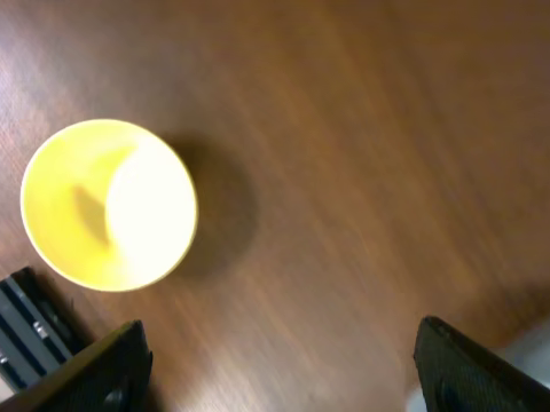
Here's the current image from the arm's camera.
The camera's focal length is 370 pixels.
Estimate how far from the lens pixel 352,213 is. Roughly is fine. I'd estimate 310 mm.
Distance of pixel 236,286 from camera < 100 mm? No.
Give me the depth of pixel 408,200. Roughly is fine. 309 mm.
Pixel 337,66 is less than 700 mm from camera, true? Yes.
